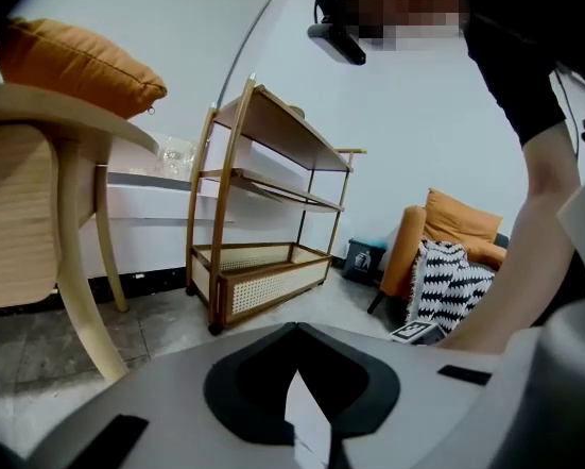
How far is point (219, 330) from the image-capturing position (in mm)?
405

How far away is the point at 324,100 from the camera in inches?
37.84

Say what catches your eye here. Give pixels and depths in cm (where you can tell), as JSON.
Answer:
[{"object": "orange cushion", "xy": [78, 63]}, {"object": "wooden shelf rack", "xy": [269, 218], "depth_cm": 86.4}]

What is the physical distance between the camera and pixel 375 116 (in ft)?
3.922

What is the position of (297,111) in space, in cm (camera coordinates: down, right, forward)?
(-35.5, 1.3, 40.2)

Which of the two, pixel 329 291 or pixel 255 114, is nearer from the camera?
pixel 255 114

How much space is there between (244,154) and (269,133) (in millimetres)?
152

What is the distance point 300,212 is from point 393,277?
0.687m

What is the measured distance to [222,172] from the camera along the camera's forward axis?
13.34 inches

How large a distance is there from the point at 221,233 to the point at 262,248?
19.05 inches

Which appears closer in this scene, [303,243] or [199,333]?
[199,333]

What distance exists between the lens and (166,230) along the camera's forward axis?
0.482m

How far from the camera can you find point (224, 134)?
2.086ft

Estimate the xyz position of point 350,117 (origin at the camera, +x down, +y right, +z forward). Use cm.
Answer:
(-112.5, 54.5, 130.2)

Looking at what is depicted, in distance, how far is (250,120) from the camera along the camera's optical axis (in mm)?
456

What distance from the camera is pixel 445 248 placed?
0.549 meters

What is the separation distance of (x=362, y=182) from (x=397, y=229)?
49.0 centimetres
